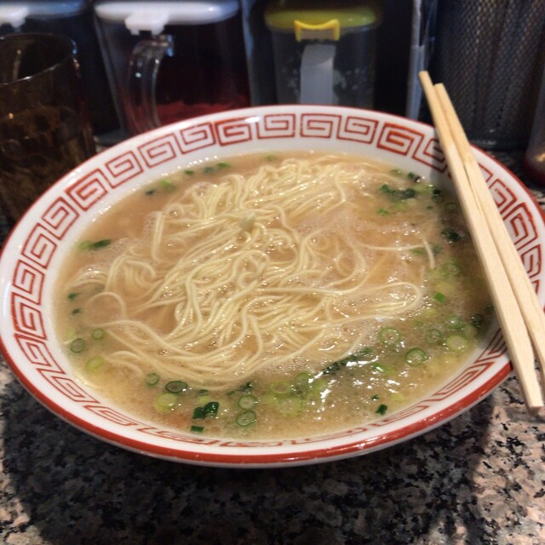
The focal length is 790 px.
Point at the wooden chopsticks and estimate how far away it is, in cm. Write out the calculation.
Position in the image: (492, 248)
Edge pixels: (426, 71), (541, 406)
Apparent size = √((541 - 426)² + (406 - 71)²) = 354 px
Physical size ≈ 13.7 cm
Depth = focal length × physical size / apparent size = 790 × 13.7 / 354 = 30.6 cm
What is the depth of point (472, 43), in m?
0.43
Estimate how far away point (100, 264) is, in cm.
38.0
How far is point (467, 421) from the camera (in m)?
0.32
